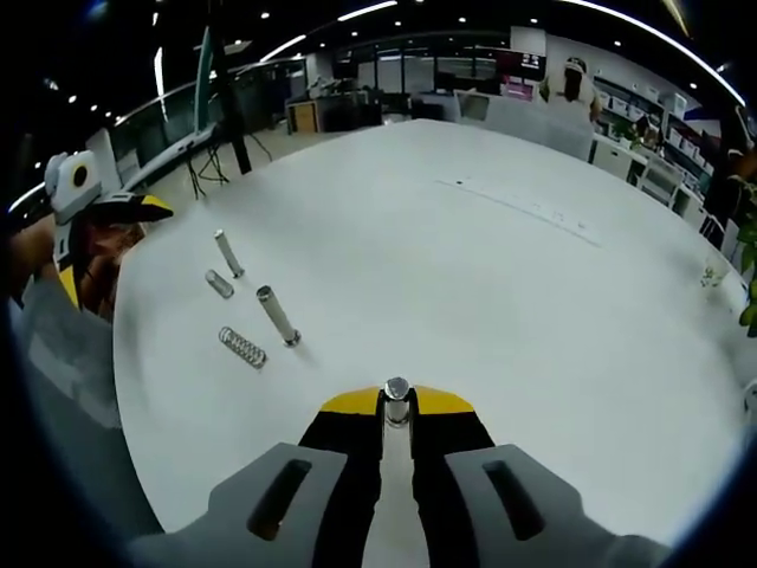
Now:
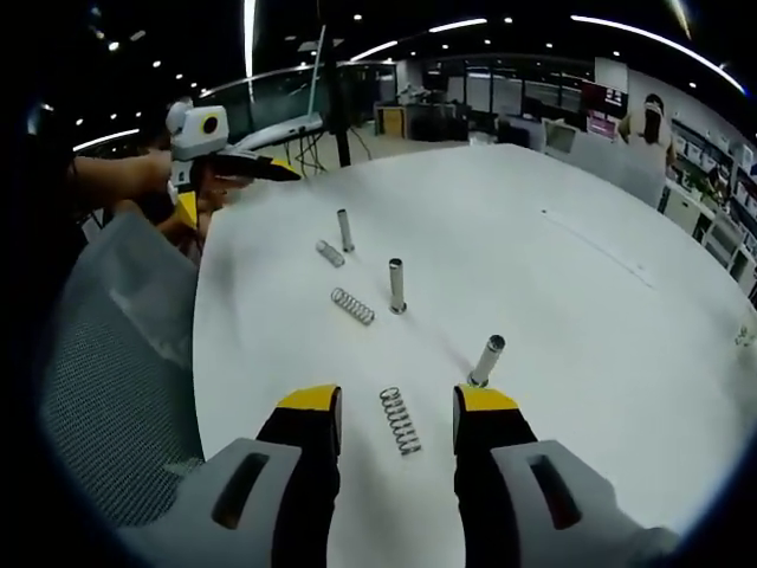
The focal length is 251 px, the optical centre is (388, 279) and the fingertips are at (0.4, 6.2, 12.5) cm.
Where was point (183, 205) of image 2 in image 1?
[63, 283]
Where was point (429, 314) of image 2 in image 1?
[328, 336]
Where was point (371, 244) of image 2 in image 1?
[262, 262]
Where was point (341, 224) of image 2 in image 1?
[222, 249]
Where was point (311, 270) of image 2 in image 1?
[203, 307]
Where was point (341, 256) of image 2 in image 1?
[229, 285]
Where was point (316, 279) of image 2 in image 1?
[208, 318]
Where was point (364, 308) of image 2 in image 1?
[254, 348]
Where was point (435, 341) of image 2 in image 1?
[338, 373]
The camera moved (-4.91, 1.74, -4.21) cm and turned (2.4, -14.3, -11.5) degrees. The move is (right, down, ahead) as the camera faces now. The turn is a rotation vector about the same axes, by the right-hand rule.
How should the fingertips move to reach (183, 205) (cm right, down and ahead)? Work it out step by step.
In image 1: (63, 283)
Lens distortion: too large to triangulate
Depth ≈ 16.9 cm
Right of the camera ≈ -19.2 cm
Down from the camera ≈ -7.0 cm
From the fingertips = (right, down, depth) - fingertips = (-19.2, -7.0, 16.9) - (0.4, 6.2, 12.5) = (-19.6, -13.2, 4.4) cm
Is that point where the fingertips would close? no
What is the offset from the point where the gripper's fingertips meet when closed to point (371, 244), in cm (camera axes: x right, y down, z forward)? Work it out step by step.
In image 1: (262, 262)
Lens distortion: too large to triangulate
Depth ≈ 33.9 cm
Right of the camera = (x - centre x) · depth / focal length = (371 - 388) · 33.9 / 251 = -2.3 cm
Down from the camera = (y - centre y) · depth / focal length = (244 - 279) · 33.9 / 251 = -4.7 cm
From the fingertips = (right, down, depth) - fingertips = (-2.3, -4.7, 33.9) - (0.4, 6.2, 12.5) = (-2.7, -10.9, 21.4) cm
Is that point where the fingertips would close? no
